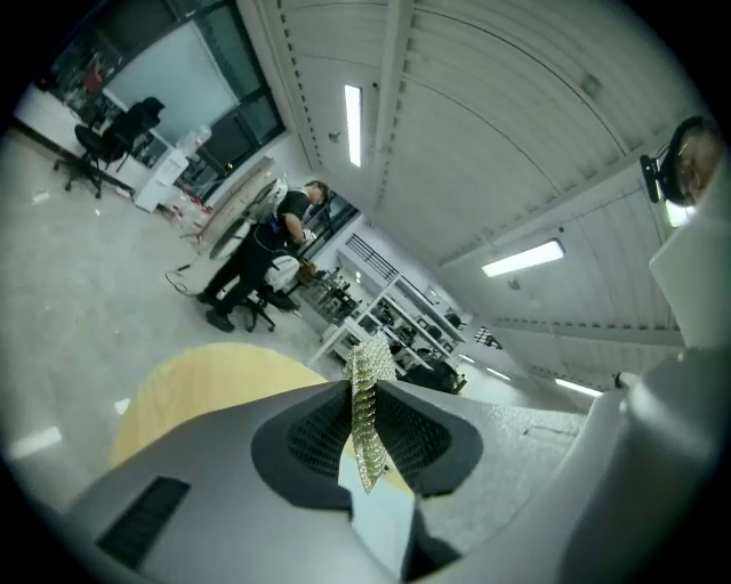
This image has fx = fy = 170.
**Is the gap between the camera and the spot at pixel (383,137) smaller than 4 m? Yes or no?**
Yes.

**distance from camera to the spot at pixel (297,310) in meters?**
3.44 m.

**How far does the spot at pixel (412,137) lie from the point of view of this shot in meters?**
1.63 m.

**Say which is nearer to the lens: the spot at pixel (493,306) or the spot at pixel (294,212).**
The spot at pixel (294,212).

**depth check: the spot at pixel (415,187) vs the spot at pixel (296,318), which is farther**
The spot at pixel (296,318).

